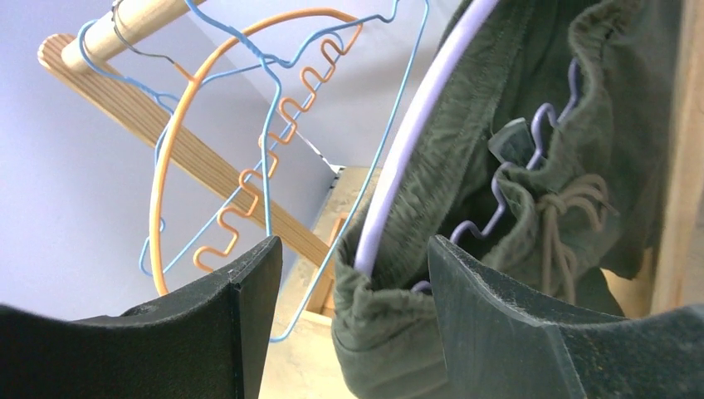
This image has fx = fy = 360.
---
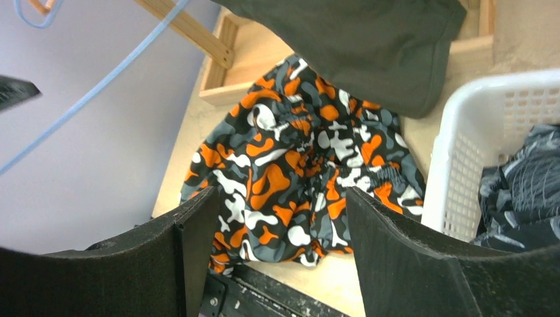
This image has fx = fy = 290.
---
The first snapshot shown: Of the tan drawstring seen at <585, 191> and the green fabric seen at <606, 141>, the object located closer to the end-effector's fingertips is the tan drawstring.
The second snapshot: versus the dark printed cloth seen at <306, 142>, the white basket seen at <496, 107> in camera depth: closer
